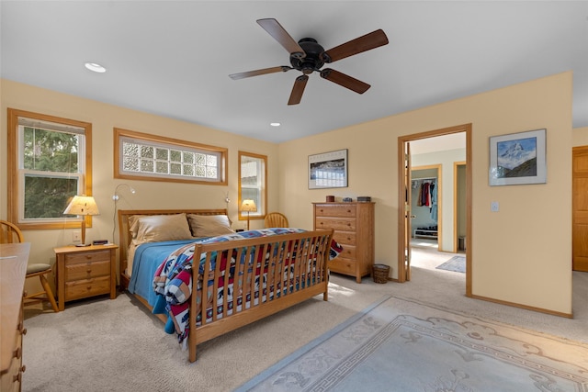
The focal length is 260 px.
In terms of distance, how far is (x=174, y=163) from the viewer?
4254 mm

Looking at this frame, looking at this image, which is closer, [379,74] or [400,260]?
[379,74]

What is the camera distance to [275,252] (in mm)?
2477

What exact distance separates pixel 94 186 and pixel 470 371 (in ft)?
14.3

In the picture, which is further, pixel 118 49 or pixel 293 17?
pixel 118 49

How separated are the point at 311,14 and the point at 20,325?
2462 mm

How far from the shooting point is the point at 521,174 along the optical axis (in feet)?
9.45

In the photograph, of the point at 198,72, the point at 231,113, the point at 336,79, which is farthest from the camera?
the point at 231,113

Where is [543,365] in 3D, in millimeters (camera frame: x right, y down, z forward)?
(1807, 1231, 1876)

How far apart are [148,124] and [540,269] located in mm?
5280

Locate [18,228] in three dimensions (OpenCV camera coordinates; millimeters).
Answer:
(-3053, 357, 2873)

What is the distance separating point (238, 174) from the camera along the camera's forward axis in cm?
497

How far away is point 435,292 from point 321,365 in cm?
223

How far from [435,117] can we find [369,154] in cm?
107

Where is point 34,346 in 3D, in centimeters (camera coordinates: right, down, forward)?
(-210, 122, 210)

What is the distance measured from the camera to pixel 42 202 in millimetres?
3098

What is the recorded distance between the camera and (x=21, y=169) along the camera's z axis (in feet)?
9.71

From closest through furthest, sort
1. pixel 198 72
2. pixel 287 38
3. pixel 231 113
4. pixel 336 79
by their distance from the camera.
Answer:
pixel 287 38, pixel 336 79, pixel 198 72, pixel 231 113

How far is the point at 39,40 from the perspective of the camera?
7.04 ft

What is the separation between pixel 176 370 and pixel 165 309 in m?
0.48

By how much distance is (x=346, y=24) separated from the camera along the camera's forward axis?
1.94 meters

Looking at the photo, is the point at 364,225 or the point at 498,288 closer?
the point at 498,288

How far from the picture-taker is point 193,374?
1793 mm
